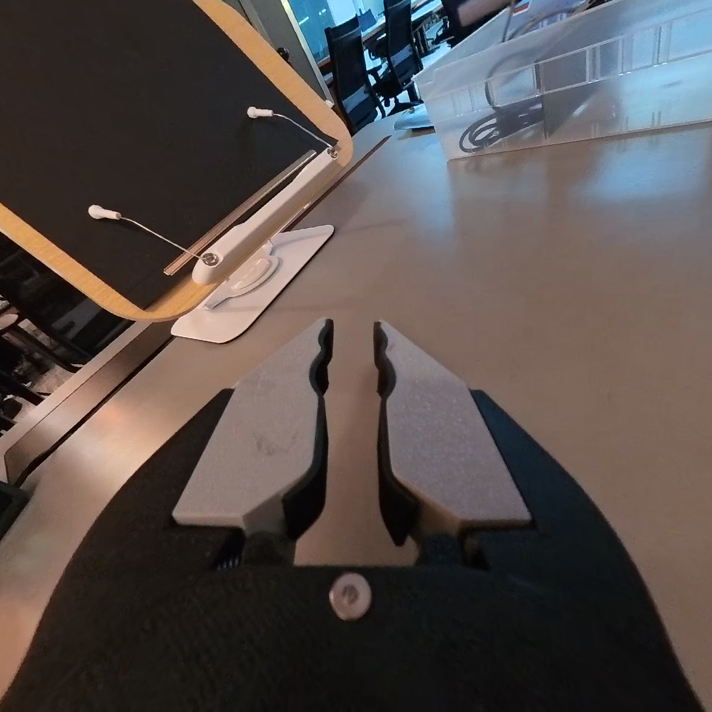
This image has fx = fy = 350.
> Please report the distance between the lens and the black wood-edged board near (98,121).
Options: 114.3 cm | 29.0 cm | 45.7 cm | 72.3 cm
29.0 cm
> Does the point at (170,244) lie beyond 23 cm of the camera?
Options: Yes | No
Yes
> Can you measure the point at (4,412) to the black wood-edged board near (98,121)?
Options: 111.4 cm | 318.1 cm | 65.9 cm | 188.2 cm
318.1 cm
